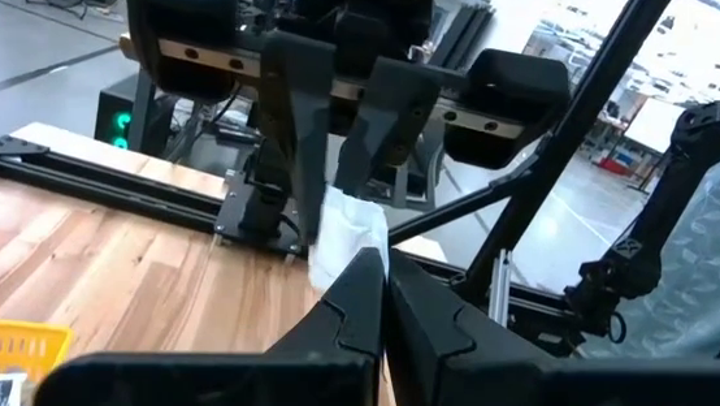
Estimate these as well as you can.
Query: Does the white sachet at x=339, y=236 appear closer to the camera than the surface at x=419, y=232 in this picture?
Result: Yes
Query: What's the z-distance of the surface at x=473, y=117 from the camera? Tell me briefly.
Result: 20 cm or so.
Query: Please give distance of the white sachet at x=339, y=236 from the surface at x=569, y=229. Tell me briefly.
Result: roughly 397 cm
